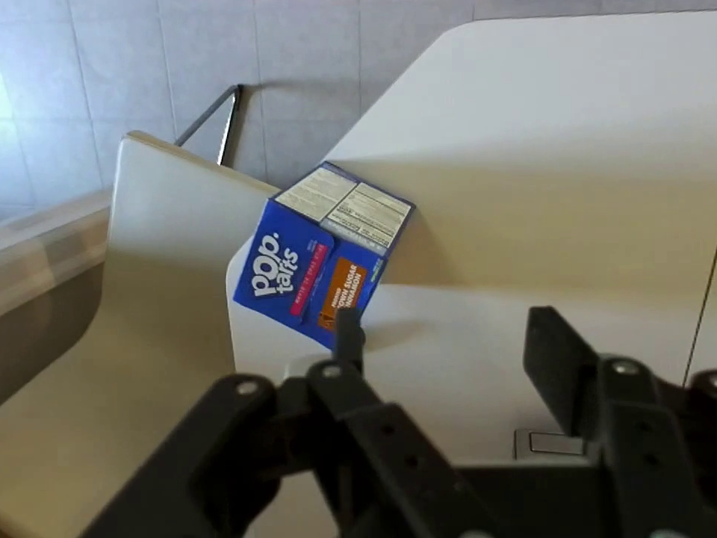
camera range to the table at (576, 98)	0.437 m
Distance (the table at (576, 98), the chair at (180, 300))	0.708 m
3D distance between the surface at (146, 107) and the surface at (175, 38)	0.188 m
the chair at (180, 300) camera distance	0.927 m
